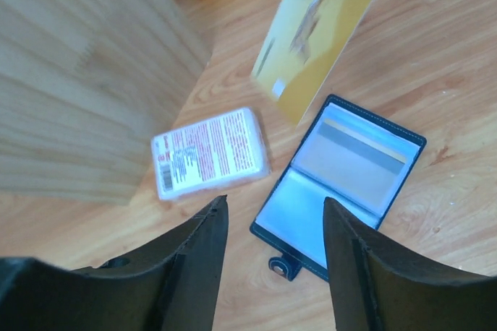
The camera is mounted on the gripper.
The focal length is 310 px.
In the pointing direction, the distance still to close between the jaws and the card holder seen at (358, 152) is 11 cm.
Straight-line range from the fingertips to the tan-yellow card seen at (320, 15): 10 cm.
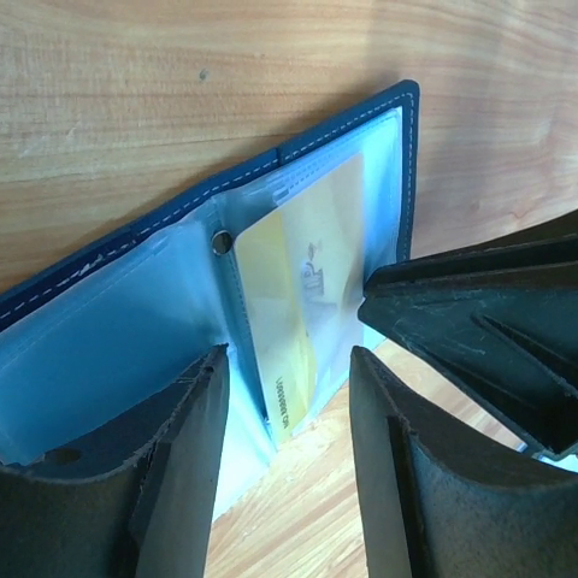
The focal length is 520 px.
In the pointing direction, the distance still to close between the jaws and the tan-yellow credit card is 2 cm.
